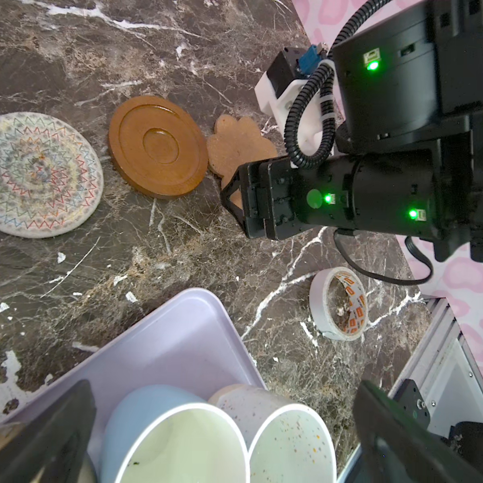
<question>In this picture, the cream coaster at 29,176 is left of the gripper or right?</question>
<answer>left</answer>
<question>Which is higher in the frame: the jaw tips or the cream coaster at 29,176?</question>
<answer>the cream coaster at 29,176</answer>
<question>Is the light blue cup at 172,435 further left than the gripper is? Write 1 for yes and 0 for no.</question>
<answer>1</answer>
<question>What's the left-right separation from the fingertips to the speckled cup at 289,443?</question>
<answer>0.064 meters right</answer>
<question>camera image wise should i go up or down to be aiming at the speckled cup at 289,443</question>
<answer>down</answer>
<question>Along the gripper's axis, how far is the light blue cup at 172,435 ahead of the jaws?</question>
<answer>0.085 meters</answer>
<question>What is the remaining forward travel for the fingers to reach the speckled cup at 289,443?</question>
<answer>0.083 meters</answer>
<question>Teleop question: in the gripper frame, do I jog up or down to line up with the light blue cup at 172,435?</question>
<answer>down</answer>
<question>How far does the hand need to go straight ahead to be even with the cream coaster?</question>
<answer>0.170 meters</answer>
